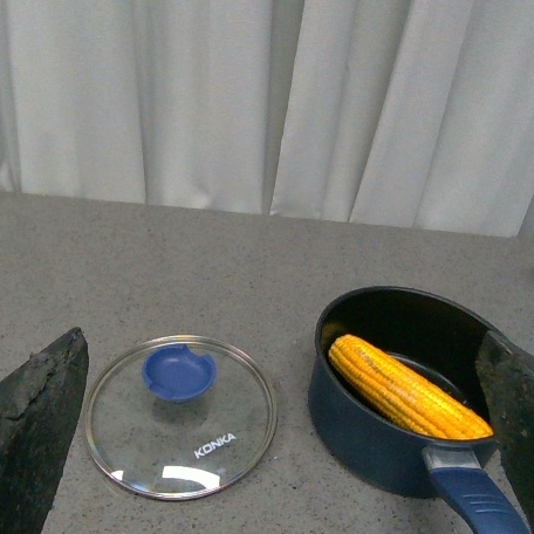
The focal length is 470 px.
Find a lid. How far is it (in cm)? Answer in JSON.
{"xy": [180, 413], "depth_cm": 41.5}
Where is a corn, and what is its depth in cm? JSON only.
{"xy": [398, 392], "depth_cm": 37.5}
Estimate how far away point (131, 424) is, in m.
0.403
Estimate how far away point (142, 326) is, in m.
0.510
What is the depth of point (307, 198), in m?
0.714
